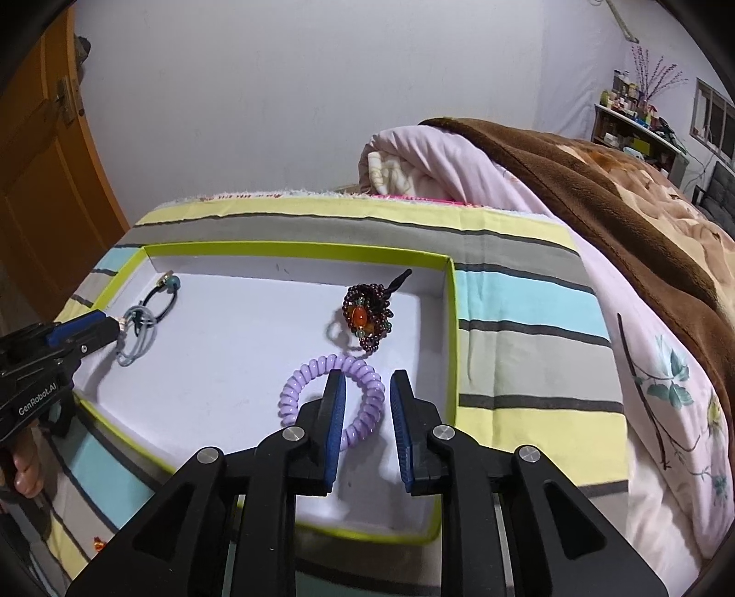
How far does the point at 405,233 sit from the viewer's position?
0.234 m

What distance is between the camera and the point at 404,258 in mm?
171

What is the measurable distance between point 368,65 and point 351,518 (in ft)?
4.181

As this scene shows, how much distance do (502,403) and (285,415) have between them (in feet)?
0.374

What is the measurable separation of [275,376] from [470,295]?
0.134m

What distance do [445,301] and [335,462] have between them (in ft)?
0.383

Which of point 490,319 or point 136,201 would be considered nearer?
point 490,319

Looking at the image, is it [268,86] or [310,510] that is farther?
[268,86]

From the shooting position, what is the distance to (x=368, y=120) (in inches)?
39.42

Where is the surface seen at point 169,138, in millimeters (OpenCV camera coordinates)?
(-786, -683, 775)

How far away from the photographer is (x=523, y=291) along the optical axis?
7.08 inches

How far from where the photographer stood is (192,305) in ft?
0.635

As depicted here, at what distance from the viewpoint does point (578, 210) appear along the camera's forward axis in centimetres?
33.2

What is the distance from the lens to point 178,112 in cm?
71.5

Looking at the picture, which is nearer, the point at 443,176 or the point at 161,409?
the point at 161,409

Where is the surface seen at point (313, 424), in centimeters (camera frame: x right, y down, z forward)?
(-1.6, 3.7, 8.4)

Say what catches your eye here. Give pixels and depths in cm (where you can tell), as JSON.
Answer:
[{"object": "purple spiral hair tie", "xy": [316, 371]}, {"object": "orange stone", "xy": [361, 317], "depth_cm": 15.0}]

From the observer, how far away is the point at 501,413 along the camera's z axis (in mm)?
128
